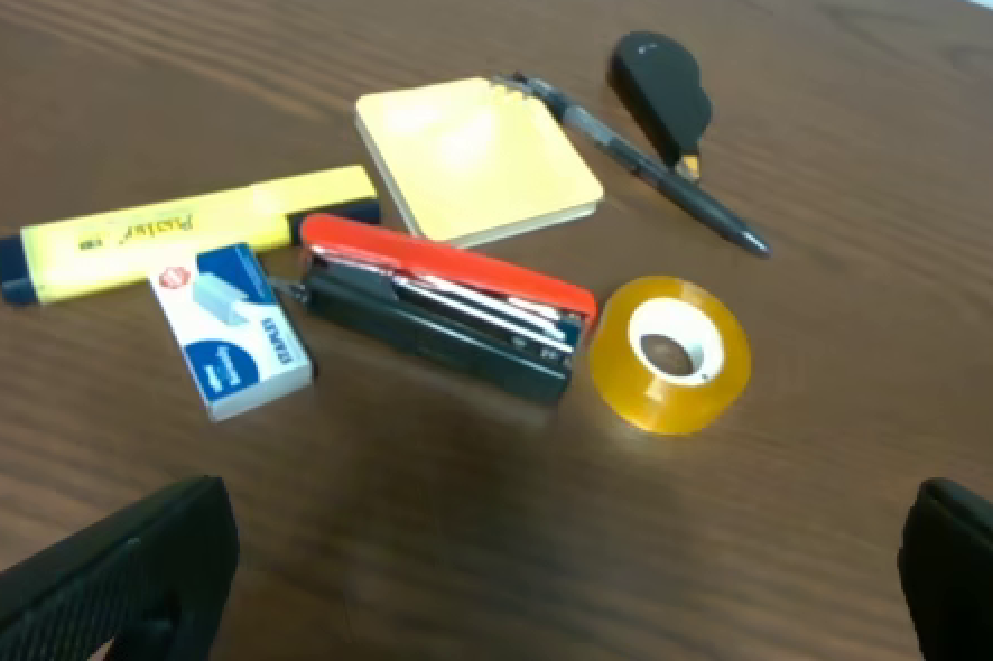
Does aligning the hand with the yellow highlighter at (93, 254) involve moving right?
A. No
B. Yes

A

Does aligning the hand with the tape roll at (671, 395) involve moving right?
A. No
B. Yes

B

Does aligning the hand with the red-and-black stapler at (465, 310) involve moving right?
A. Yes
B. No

B

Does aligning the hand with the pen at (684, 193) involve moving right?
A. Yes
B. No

A

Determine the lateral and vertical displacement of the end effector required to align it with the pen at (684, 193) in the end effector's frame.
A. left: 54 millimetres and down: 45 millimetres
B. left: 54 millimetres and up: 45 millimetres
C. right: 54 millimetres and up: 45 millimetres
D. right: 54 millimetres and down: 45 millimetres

D

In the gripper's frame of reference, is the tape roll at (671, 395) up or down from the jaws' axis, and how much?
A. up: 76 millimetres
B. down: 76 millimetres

B

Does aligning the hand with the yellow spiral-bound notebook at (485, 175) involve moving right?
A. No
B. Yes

A

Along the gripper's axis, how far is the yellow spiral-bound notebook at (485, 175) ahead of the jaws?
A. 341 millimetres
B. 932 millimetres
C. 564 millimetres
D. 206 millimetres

D

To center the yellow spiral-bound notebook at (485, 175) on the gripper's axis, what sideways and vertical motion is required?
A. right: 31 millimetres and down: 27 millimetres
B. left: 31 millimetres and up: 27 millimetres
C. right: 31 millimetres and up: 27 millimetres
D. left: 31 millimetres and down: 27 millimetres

D

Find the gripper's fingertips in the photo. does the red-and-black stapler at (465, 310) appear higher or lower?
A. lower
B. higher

B

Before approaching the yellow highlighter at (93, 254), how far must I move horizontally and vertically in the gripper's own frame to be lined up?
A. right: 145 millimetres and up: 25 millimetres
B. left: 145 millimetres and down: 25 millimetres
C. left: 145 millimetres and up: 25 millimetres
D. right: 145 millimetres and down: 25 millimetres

B

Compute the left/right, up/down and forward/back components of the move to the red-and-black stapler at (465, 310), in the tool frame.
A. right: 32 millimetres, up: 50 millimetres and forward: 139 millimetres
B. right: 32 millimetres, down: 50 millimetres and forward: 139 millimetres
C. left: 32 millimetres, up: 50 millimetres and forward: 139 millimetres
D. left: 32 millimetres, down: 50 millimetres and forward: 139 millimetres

D

